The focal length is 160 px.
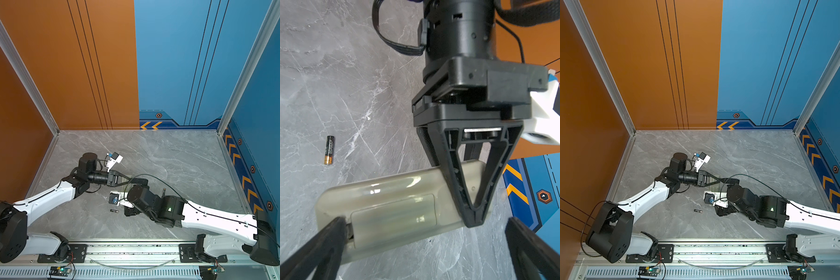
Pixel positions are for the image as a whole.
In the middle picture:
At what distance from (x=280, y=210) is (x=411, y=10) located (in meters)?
0.552

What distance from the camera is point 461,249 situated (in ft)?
1.304

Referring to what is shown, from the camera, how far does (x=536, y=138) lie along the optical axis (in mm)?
157

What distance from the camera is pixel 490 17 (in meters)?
0.102

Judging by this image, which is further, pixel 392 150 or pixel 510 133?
pixel 392 150

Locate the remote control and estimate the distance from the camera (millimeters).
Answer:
[394, 206], 108 millimeters

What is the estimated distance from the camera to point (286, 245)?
217 millimetres

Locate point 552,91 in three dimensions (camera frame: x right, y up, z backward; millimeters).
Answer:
(117, 40, -131)

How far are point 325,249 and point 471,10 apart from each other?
150 millimetres

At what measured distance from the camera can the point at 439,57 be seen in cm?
10.9

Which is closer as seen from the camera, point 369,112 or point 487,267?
point 369,112

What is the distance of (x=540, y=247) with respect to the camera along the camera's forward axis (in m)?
0.067

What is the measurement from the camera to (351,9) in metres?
0.352

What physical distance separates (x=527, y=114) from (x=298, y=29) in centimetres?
37.2

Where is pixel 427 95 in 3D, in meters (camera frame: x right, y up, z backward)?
(0.006, 0.032, -0.119)

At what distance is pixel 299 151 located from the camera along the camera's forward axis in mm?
245

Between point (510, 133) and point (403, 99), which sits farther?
point (403, 99)

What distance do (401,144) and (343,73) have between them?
0.173m
